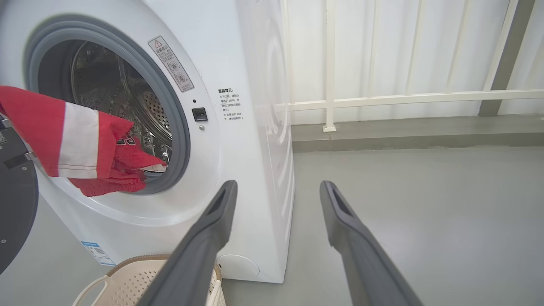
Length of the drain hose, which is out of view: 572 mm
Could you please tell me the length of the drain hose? The drain hose is 572 mm long.
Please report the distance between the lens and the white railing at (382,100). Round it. 113 centimetres
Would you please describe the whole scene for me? A white front-loading washing machine stands on the left with its door open, and a red and white cloth hangs out of the opening. A light-coloured basket sits on the floor below it. Behind is a white railing on a low grey ledge, and two dark gripper fingers reach in from the bottom of the view.
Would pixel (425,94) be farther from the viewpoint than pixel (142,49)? yep
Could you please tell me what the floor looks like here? The floor is a smooth, plain grey surface.
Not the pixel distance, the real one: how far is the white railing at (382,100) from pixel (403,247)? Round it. 83 centimetres
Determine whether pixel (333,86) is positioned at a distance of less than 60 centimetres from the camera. nope
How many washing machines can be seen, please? Just one
